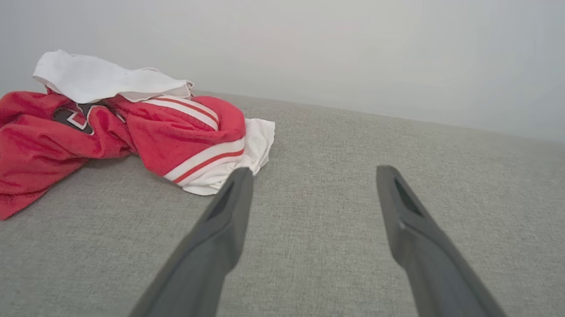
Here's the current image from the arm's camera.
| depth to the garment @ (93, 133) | 298 mm |
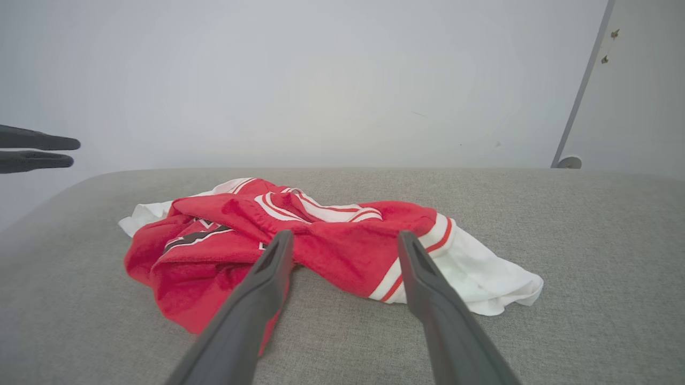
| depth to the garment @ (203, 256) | 191 mm |
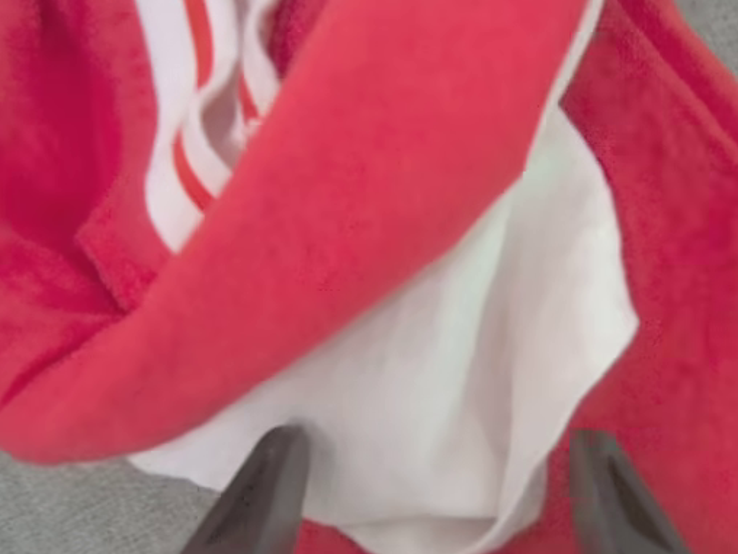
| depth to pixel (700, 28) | 157 mm |
